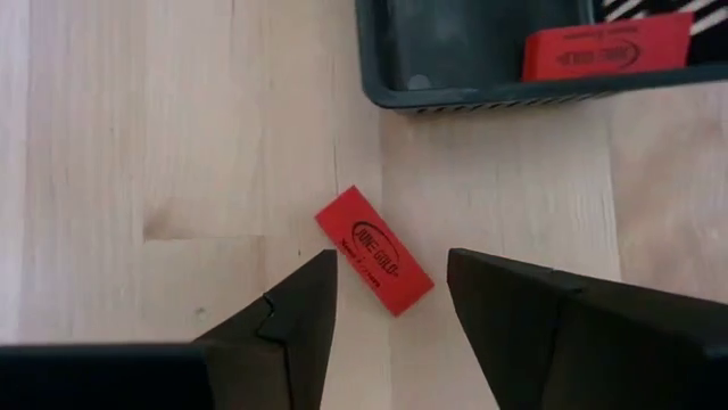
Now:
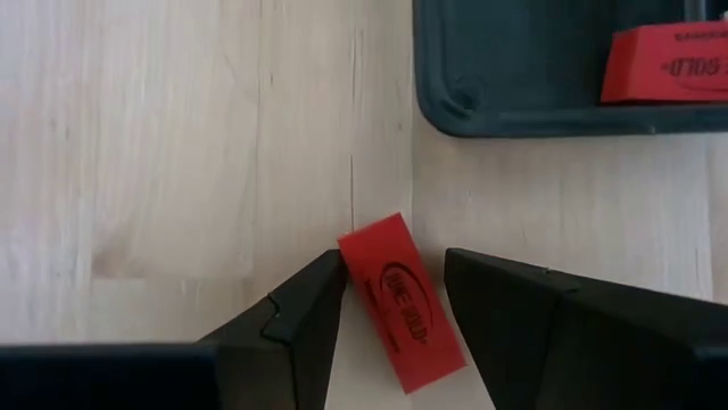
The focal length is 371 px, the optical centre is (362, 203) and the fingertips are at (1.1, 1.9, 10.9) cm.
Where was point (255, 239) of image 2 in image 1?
[264, 209]
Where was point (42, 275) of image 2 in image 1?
[107, 238]
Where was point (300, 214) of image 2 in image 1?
[298, 186]
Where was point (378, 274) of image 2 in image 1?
[350, 233]
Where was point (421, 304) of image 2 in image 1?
[387, 247]
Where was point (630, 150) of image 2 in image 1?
[547, 124]
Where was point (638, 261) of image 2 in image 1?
[558, 212]
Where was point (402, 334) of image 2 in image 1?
[378, 272]
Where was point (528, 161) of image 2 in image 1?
[469, 136]
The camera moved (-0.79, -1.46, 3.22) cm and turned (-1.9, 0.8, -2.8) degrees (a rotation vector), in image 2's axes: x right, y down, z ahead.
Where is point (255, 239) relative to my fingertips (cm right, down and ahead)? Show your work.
Match in image 1: (264, 209)
Lens distortion: small
Corrected for the turn = (264, 209) rotated by (1.9, -0.8, 2.8) degrees = (259, 192)
Shift in y = 192 - 239 = -47 px
Pixels from centre = 192 - 203 = -11 px
Depth = (focal length * move down - pixels from centre * move ahead) / shift = (371 * (-1.46) - (-11) * 3.22) / (-47) = (-541.66 - (-35.42)) / (-47) = -506.24 / (-47) = 10.8 cm
Right of the camera = (x - centre x) * depth / focal length = (255 - 362) * 10.8 / 371 = -3.1 cm
Down from the camera = (y - centre y) * depth / focal length = (239 - 203) * 10.8 / 371 = 1.0 cm
From the fingertips = (right, down, depth) - fingertips = (-3.1, 1.0, 10.8) - (1.1, 1.9, 10.9) = (-4.2, -0.9, -0.1) cm
Between the fingers? maybe
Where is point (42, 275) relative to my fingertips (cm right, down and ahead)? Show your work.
Match in image 1: (107, 238)
Lens distortion: small
Corrected for the turn = (107, 238) rotated by (1.9, -0.8, 2.8) degrees = (99, 213)
Shift in y = 213 - 275 = -62 px
Pixels from centre = 213 - 203 = 10 px
Depth = (focal length * move down - pixels from centre * move ahead) / shift = (371 * (-1.46) - 10 * 3.22) / (-62) = (-541.66 - 32.2) / (-62) = -573.86 / (-62) = 9.3 cm
Right of the camera = (x - centre x) * depth / focal length = (42 - 362) * 9.3 / 371 = -8.0 cm
Down from the camera = (y - centre y) * depth / focal length = (275 - 203) * 9.3 / 371 = 1.8 cm
From the fingertips = (right, down, depth) - fingertips = (-8.0, 1.8, 9.3) - (1.1, 1.9, 10.9) = (-9.1, -0.1, -1.6) cm
Between the fingers? no
